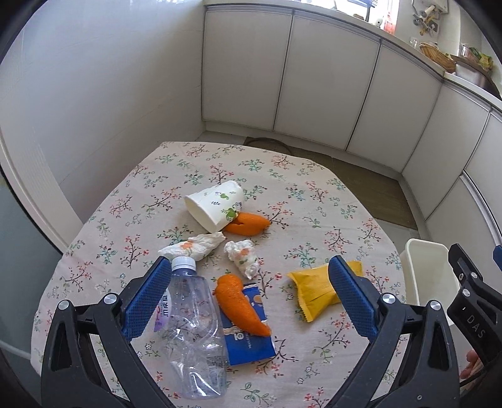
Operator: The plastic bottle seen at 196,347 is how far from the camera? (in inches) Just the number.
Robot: 6.3
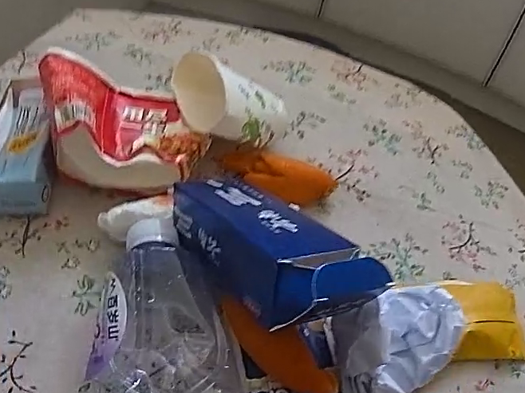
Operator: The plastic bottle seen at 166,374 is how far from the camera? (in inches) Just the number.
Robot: 9.4
